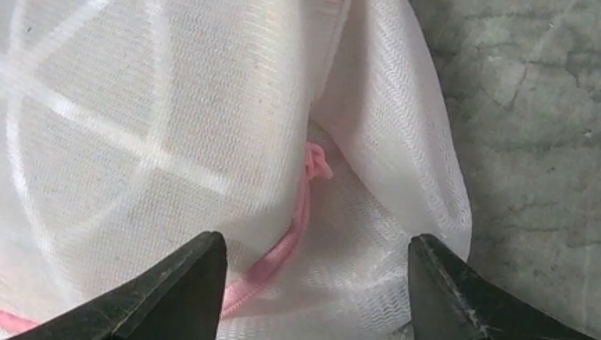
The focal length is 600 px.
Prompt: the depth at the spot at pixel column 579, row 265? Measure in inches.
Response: 5.6 in

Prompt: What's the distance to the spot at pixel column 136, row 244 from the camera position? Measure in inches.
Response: 6.0 in

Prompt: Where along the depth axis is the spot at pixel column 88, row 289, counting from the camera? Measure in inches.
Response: 6.3 in

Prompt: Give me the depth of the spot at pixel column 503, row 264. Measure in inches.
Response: 5.9 in

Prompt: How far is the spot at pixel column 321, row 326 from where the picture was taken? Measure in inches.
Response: 6.2 in

